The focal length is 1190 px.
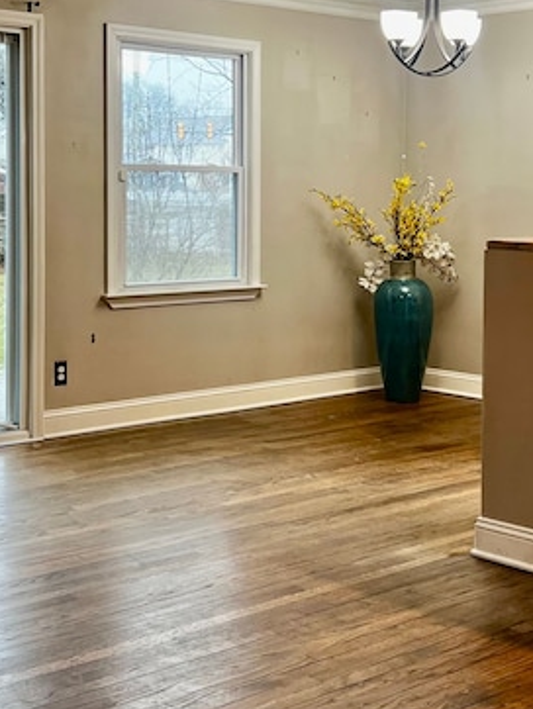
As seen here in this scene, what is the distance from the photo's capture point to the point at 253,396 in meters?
7.19

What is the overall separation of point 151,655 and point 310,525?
4.50 feet

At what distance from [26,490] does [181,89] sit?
2.59m

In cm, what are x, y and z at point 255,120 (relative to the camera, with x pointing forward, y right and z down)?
(694, -6, -138)

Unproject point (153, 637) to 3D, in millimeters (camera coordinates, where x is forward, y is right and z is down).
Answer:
(3603, -329, 827)

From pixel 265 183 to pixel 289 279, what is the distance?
62 centimetres

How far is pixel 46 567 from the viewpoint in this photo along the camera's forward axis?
424 centimetres

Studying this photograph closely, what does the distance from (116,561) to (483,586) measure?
4.19ft

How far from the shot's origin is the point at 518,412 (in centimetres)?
430

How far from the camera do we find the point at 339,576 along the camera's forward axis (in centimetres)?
414

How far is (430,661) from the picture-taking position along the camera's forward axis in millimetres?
3423

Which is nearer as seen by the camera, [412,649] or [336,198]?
[412,649]

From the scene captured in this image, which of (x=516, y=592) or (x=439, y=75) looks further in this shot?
(x=439, y=75)

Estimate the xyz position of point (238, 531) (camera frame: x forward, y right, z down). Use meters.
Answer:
(4.65, -0.11, 0.67)

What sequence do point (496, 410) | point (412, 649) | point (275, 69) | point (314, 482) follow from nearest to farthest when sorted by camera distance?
point (412, 649) < point (496, 410) < point (314, 482) < point (275, 69)

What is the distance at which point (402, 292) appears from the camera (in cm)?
711

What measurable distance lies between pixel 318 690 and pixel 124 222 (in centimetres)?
376

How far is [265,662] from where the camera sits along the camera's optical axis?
11.2 feet

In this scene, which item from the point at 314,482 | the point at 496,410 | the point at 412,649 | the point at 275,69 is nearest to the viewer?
the point at 412,649

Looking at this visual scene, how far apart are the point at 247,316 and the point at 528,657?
12.8 ft

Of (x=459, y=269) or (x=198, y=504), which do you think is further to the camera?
(x=459, y=269)

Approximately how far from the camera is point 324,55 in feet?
23.8

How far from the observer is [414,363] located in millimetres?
7218
